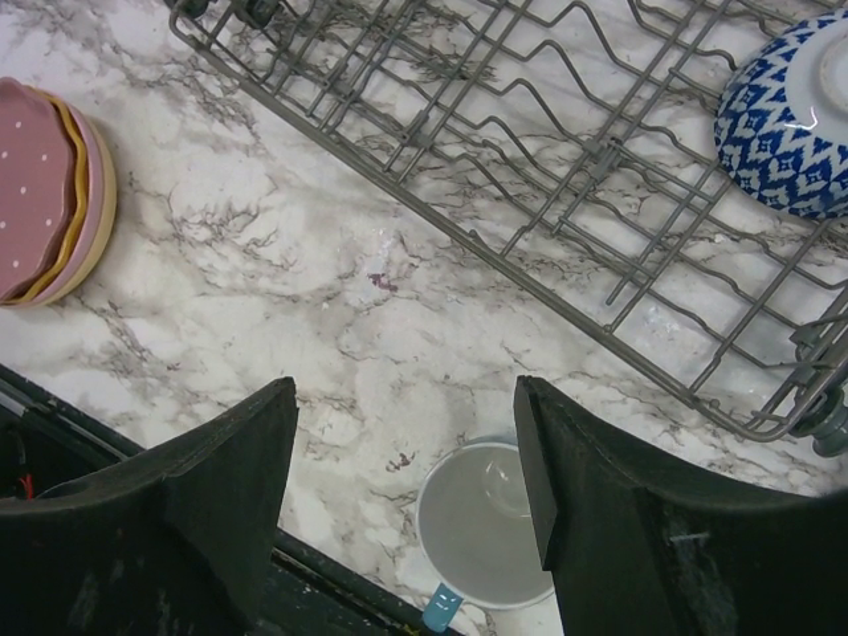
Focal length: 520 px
Operator: The rack at (543, 129) is on the left or the right of the end effector?
Robot: Right.
Operator: Is it a move to the right to line the TCP up with the mug at (464, 537)?
Robot: Yes.
Operator: Give the along-axis distance from the fingertip plane to the blue-white patterned bowl at (782, 118).
Robot: About 179 millimeters.
Operator: What lateral offset do the fingertips have to make up to be aligned with the blue-white patterned bowl at (782, 118)?
Robot: 197 millimeters right.
